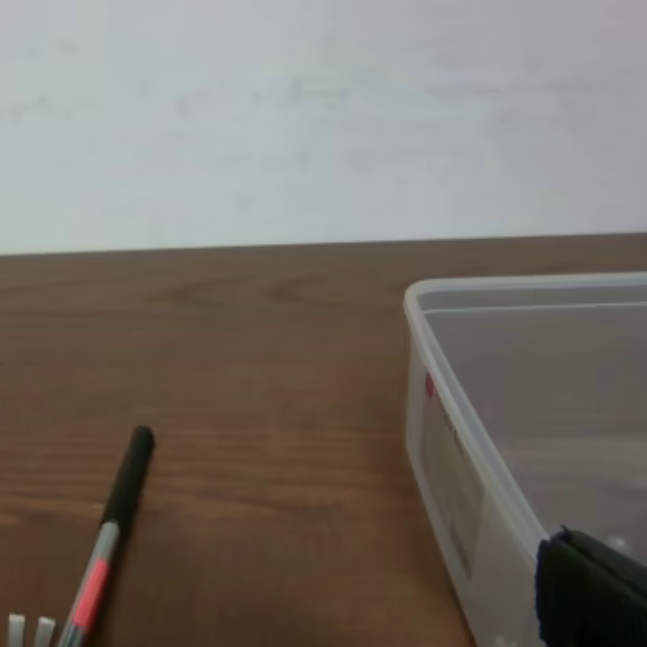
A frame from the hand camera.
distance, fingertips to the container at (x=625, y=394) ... 34.3 cm
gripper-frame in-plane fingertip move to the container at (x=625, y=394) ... right: 22.6 cm, down: 10.9 cm
